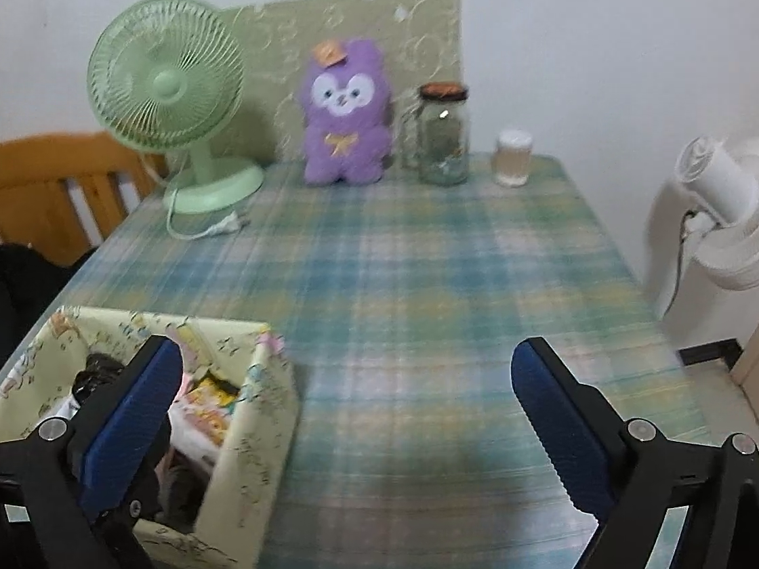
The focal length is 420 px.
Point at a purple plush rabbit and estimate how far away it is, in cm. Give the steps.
Location: (343, 95)
Endpoints: (305, 112), (385, 110)
Size in the image = √((385 − 305)² + (112 − 110)²) = 80 px
Real size ≈ 12.2 cm
Depth = focal length × real size ÷ size in the image = 420 × 12.2 ÷ 80 = 64.0 cm
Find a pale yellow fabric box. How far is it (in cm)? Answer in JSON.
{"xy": [253, 365], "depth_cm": 23.3}
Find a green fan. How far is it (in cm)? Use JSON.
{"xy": [166, 65], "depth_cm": 45.9}
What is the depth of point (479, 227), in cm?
50.8
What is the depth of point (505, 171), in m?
0.590
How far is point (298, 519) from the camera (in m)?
0.229
